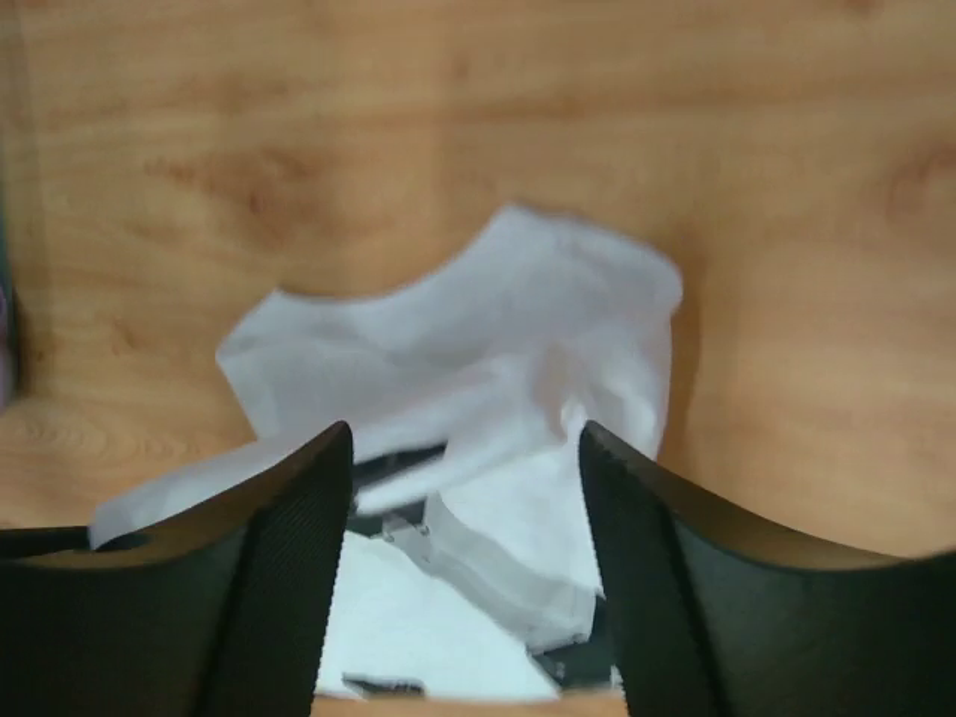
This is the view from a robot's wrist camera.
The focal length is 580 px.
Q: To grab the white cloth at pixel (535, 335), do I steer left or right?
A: right
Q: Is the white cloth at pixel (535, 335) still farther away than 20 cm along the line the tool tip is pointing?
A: nope
